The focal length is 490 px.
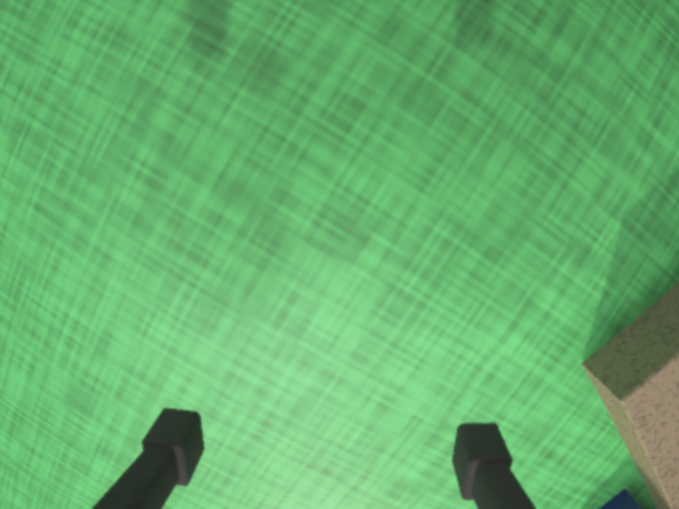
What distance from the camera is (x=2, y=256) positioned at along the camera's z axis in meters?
0.153

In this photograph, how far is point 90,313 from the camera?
158mm

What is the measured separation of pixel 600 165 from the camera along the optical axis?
148 mm

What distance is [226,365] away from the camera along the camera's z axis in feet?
0.533

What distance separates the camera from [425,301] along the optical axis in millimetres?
158

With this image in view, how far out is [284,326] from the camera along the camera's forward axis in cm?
15.9

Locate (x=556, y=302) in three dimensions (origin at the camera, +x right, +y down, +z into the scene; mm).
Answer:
(75, 17, 159)

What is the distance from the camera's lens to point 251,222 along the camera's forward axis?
0.152m

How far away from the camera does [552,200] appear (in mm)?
151

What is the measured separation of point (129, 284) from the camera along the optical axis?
156 mm

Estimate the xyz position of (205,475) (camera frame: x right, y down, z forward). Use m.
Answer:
(-0.052, 0.085, 0.173)

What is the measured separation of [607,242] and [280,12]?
13.2 cm

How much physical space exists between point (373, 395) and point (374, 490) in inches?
1.70

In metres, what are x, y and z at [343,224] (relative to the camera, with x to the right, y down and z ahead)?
(0.001, -0.009, 0.152)

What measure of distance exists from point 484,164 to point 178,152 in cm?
9.6
